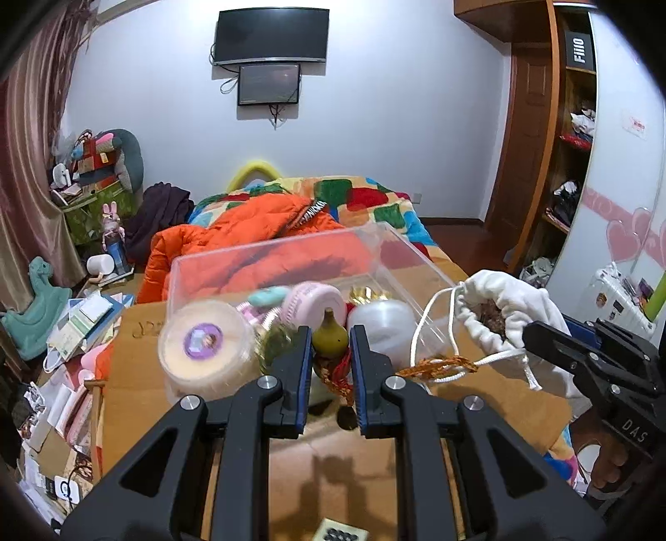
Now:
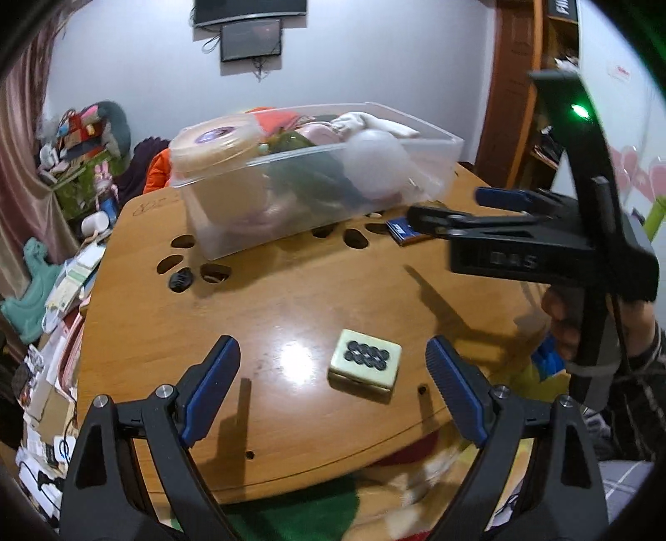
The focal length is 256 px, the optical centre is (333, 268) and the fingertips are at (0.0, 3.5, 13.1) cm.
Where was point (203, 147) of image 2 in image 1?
[192, 368]
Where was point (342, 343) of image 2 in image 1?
[322, 529]
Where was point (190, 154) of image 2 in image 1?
[181, 376]
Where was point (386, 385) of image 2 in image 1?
out of view
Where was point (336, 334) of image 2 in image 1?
[318, 521]
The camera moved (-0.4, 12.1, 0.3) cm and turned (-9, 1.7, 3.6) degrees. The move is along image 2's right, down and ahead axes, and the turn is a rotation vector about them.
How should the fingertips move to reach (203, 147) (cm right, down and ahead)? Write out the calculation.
Same point in image 1: (192, 368)
Lens distortion: too large to triangulate
Estimated depth ≈ 12.7 cm
Right of the camera ≈ -7.8 cm
Down from the camera ≈ -7.3 cm
Offset = (right, down, depth) - fingertips = (-7.8, -7.3, 12.7) - (0.0, 3.5, 13.1) = (-7.8, -10.8, -0.4) cm
Would closing now pinch that exact spot? no
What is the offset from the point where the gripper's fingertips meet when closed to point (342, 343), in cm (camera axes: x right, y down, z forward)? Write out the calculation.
Same point in image 1: (322, 529)
Lens distortion: too large to triangulate
Estimated depth ≈ 12.7 cm
Right of the camera = (x - centre x) × depth / focal length = (342 - 333) × 12.7 / 256 = 0.4 cm
Down from the camera = (y - centre y) × depth / focal length = (343 - 268) × 12.7 / 256 = 3.7 cm
Offset = (right, down, depth) - fingertips = (0.4, 3.7, 12.7) - (0.0, 3.5, 13.1) = (0.4, 0.2, -0.4) cm
Would closing now pinch that exact spot? yes
